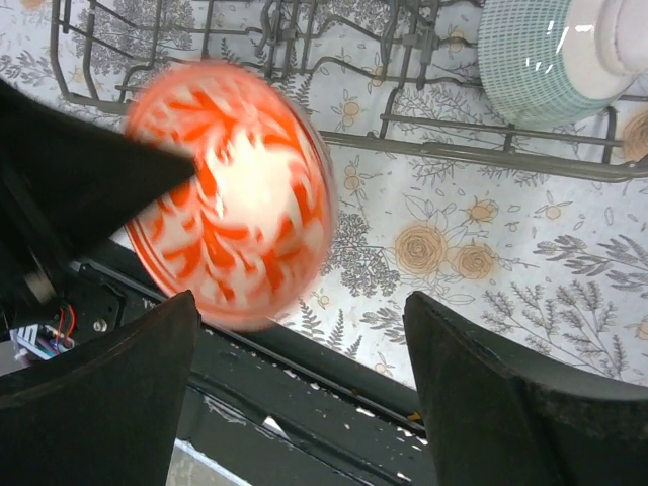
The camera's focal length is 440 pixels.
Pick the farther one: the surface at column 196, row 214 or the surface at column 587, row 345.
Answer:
surface at column 587, row 345
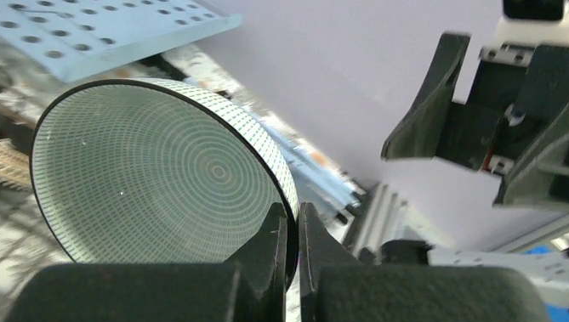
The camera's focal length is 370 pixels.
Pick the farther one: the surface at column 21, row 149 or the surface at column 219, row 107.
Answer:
surface at column 21, row 149
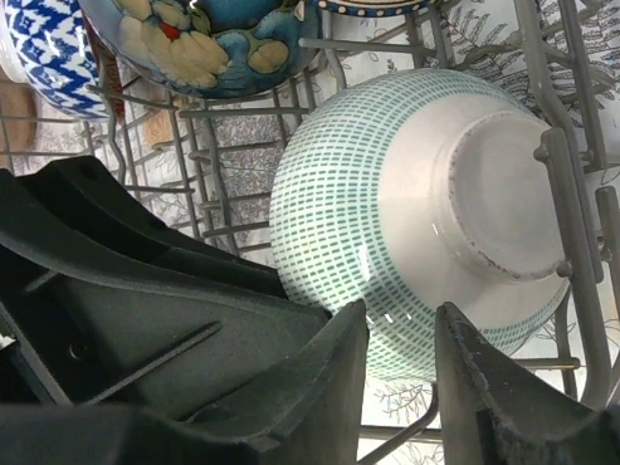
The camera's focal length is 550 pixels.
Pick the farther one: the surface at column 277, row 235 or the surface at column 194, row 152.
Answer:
surface at column 194, row 152
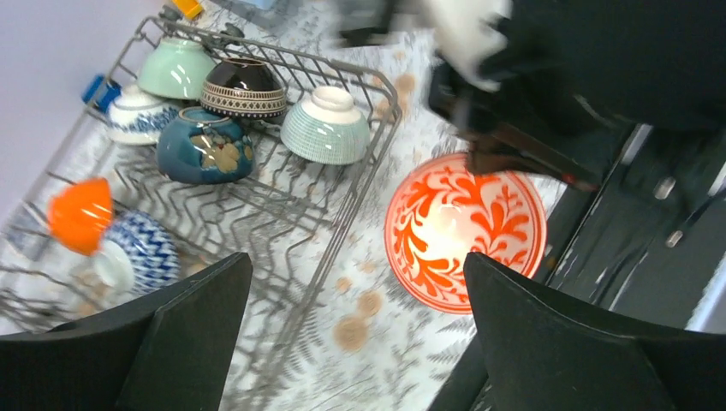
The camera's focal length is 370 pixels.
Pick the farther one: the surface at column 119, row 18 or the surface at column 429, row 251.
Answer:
surface at column 119, row 18
